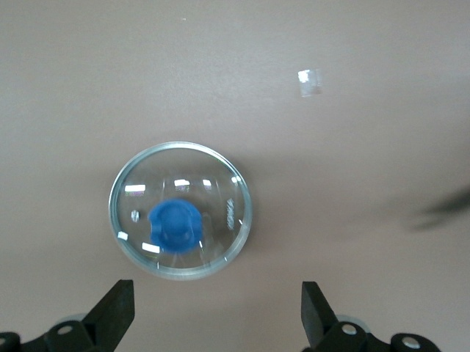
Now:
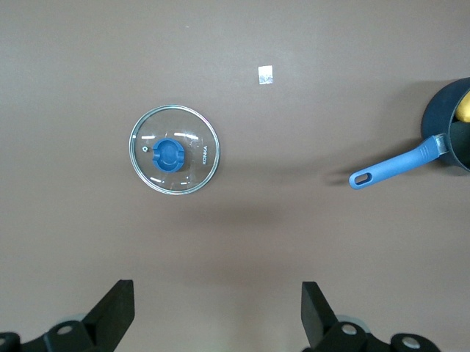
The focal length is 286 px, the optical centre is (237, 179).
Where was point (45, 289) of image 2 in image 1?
out of view
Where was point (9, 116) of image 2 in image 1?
out of view
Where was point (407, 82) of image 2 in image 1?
out of view
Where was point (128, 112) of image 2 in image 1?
[102, 160]
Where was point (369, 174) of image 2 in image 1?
out of view
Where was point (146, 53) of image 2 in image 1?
[122, 66]
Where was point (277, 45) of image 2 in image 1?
[324, 36]
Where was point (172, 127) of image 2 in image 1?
[175, 177]
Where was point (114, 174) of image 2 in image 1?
[90, 258]
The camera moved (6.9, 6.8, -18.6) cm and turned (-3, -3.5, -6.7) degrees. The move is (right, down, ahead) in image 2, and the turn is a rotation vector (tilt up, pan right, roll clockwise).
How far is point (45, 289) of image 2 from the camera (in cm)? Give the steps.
Same point in image 1: out of view, so can't triangulate
Estimated depth ~ 61.6 cm
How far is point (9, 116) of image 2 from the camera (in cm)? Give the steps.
Same point in image 1: out of view, so can't triangulate
Estimated depth ~ 53.1 cm
